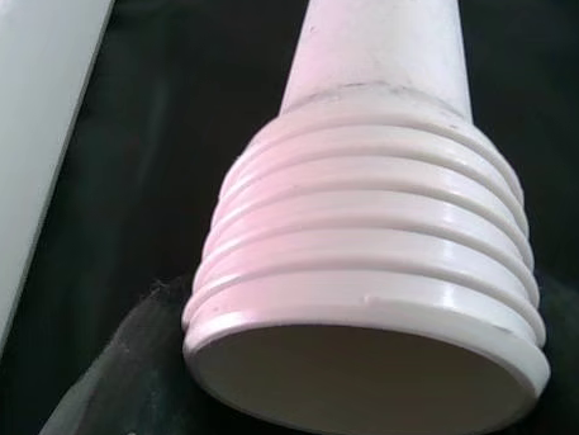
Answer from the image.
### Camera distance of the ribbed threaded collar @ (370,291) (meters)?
~0.054 meters

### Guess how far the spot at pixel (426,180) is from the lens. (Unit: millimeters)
~62 millimeters

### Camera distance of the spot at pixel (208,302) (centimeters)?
~6.5 centimeters

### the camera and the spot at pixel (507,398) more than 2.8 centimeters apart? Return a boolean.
true

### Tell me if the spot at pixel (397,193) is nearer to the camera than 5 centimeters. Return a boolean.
false

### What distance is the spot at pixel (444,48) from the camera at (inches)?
~3.4 inches

